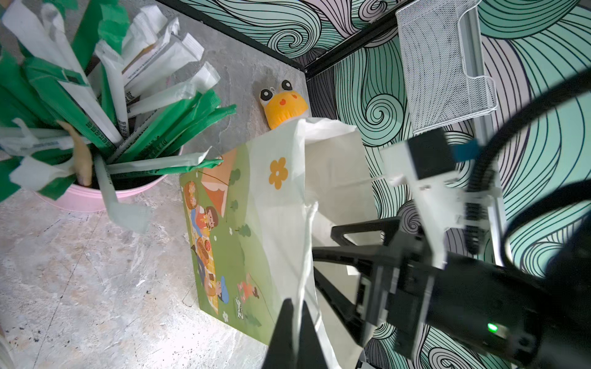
What move in the gripper's own frame would carry the fingertips to the yellow plush toy located at x=284, y=104 (centimetres)? Number only. Use signs: + is right and up and forward.
Answer:
[-1.0, +3.9, +44.4]
